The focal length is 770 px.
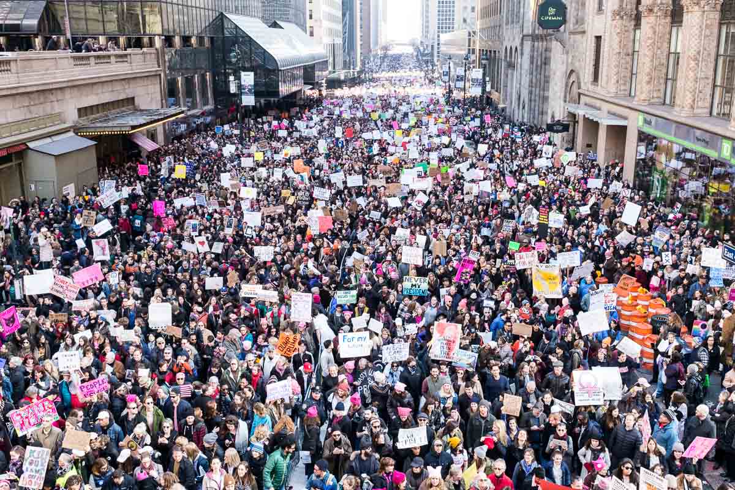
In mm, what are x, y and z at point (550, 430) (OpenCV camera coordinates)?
(2480, 2521, 10477)

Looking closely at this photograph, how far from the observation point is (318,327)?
1410 cm

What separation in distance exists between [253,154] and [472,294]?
22073mm

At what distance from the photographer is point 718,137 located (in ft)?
77.2

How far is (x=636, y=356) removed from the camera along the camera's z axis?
1261cm

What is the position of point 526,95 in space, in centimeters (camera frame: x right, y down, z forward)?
(1135, -1069, 5516)

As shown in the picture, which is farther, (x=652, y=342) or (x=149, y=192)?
(x=149, y=192)

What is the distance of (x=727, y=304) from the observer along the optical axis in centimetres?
1459

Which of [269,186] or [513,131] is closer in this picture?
[269,186]

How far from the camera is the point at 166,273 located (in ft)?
56.4

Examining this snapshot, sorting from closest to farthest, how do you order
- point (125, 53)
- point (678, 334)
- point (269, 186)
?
point (678, 334), point (269, 186), point (125, 53)

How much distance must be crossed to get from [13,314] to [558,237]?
12.7m

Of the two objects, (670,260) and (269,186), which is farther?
(269,186)

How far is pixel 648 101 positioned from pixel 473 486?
83.8 ft

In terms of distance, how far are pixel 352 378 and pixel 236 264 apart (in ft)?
23.1

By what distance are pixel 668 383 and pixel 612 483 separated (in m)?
3.98

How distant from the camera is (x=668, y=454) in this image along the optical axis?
998 cm

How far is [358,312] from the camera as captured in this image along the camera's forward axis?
48.5ft

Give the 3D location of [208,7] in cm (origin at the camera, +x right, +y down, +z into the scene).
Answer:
(-1171, -1748, 5691)

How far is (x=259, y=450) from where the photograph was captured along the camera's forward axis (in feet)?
31.8

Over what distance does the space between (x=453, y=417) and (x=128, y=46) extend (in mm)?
41737

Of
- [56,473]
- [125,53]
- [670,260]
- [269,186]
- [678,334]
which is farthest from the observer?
[125,53]

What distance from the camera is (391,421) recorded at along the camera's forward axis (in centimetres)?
1098
